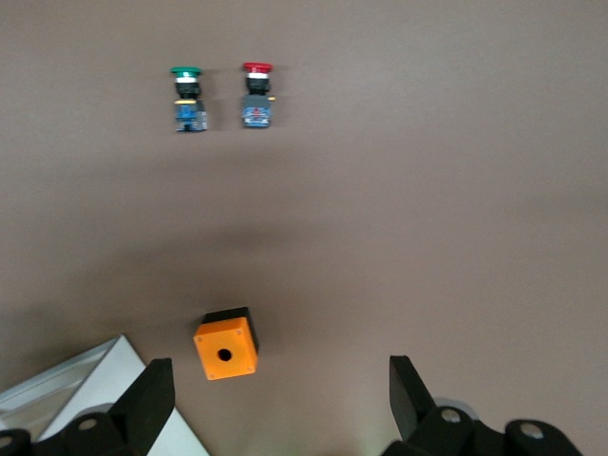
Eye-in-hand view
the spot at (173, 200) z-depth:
53 cm
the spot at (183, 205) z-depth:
53 cm
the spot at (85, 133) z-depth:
50 cm
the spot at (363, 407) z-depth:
64 cm
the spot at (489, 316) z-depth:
58 cm
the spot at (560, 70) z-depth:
48 cm
